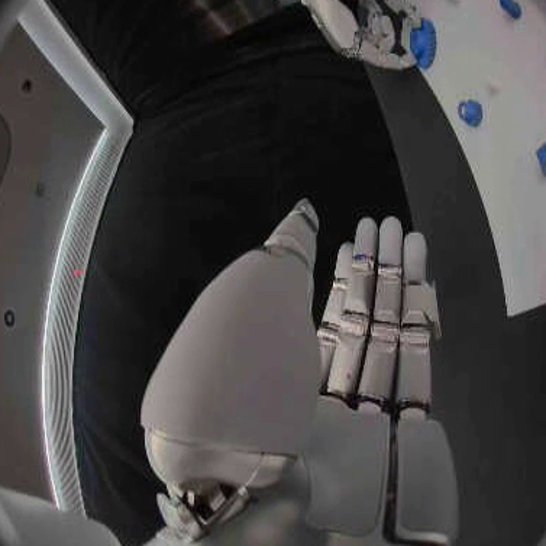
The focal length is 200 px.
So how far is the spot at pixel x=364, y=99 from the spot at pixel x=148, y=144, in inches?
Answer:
That's roughly 52.1 in.
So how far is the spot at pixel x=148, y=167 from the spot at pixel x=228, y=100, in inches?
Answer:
That's roughly 22.4 in.
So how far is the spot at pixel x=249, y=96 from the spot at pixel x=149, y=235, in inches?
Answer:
That's roughly 31.0 in.
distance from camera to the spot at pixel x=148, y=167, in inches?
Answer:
39.7 in.
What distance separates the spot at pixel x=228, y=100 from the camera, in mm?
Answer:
Maybe 980 mm.
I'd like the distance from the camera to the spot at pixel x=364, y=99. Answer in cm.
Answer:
72.2 cm, roughly.
